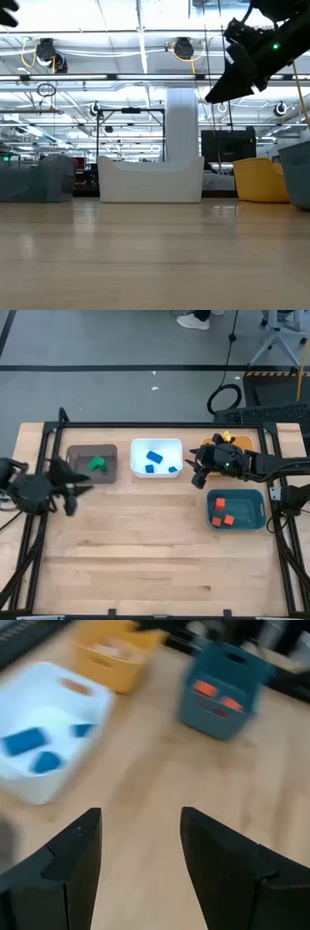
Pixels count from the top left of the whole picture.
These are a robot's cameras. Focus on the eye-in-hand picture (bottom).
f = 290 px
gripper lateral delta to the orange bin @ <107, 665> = Left: 1.2 in.
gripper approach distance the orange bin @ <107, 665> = 17.5 in.
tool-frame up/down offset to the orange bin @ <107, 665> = Up: 2.1 in.
